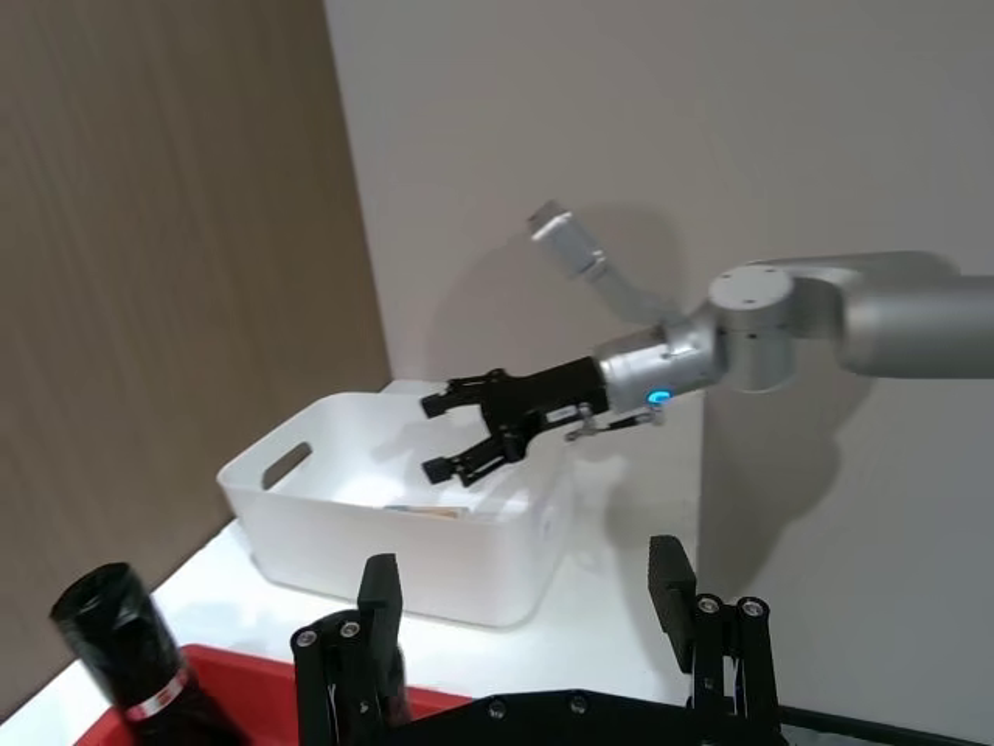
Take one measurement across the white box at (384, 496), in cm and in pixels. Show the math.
Real size: about 31.8 cm
Opposite edges: (226, 465), (566, 533)
Size in the image = sqrt((566 - 226)^2 + (533 - 465)^2) = 347 px
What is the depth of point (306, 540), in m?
0.519
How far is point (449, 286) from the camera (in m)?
0.898
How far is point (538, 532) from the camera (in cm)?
49.7
